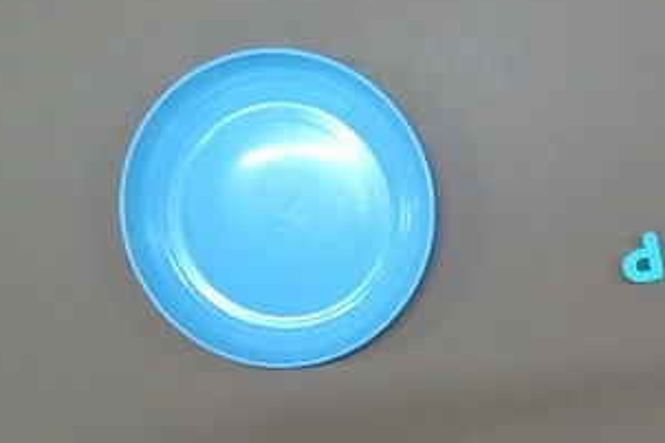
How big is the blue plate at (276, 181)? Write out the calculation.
Actual size ~ 19.8 cm
Edges: (277, 49), (277, 366)
Size in pixels = 366 - 49 = 317 px
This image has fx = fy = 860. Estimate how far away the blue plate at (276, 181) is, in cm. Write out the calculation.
Depth = focal length * actual size / size in pixels = 860 * 19.8 / 317 = 53.7 cm
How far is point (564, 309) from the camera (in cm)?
56.9
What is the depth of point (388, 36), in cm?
54.1
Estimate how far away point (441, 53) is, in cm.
54.3
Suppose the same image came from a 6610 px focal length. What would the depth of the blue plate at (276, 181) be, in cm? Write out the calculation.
Depth = focal length * actual size / size in pixels = 6610 * 19.8 / 317 = 412.9 cm
